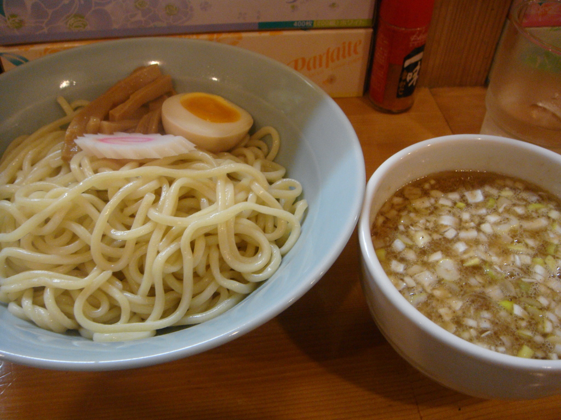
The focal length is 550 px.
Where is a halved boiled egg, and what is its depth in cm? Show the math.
Position in the image: (205, 120)
Edges: (161, 110), (248, 130)
Size in the image = sqrt((248 - 161)**2 + (130 - 110)**2) = 89 px
Real size ~ 5.2 cm
Depth = focal length * real size / size in the image = 550 * 5.2 / 89 = 32.1 cm
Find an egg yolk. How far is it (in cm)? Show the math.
Position in the image: (209, 108)
Edges: (181, 98), (239, 117)
Size in the image = sqrt((239 - 181)**2 + (117 - 98)**2) = 61 px
Real size ~ 3.6 cm
Depth = focal length * real size / size in the image = 550 * 3.6 / 61 = 32.5 cm
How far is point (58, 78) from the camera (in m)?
0.328
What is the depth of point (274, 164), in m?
0.323
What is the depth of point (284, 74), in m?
0.316
